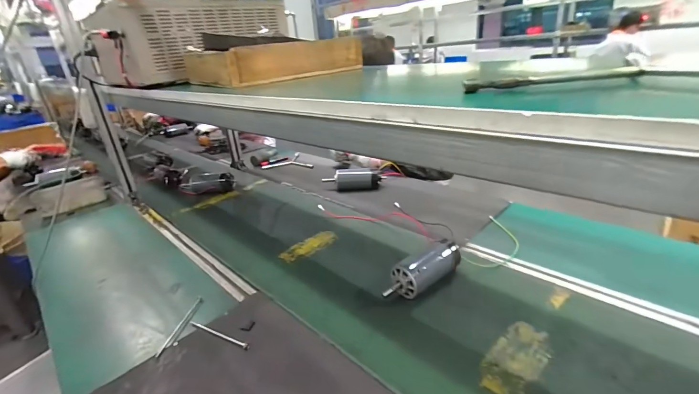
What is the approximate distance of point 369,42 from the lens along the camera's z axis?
1.24m

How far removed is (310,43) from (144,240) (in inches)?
28.12

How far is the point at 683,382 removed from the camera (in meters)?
0.46

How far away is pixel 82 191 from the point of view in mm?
1211

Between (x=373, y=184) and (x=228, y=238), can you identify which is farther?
(x=373, y=184)

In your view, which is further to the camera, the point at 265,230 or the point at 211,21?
the point at 265,230

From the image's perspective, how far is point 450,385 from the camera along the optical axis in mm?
489

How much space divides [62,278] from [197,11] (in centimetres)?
69.8

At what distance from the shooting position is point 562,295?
643mm

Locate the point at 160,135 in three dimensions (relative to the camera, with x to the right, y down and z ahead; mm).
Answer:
(-1220, -396, 2199)

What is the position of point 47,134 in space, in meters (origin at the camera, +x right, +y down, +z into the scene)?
(-1.876, -0.391, 2.118)

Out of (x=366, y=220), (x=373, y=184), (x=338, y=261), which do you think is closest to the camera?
(x=338, y=261)

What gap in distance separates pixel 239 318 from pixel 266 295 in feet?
0.24

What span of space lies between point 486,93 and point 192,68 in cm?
65.9

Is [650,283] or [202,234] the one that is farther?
[202,234]

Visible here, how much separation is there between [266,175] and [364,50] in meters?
0.62

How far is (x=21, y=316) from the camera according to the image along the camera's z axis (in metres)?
1.64

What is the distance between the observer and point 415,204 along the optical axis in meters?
1.05

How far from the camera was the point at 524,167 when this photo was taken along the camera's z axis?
25.3cm

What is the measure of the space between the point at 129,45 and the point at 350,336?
0.76 meters

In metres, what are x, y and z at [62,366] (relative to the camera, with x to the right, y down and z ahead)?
(-0.522, 0.307, 0.620)

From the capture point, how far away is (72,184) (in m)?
1.17

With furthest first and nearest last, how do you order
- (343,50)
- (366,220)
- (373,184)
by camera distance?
(373,184), (366,220), (343,50)
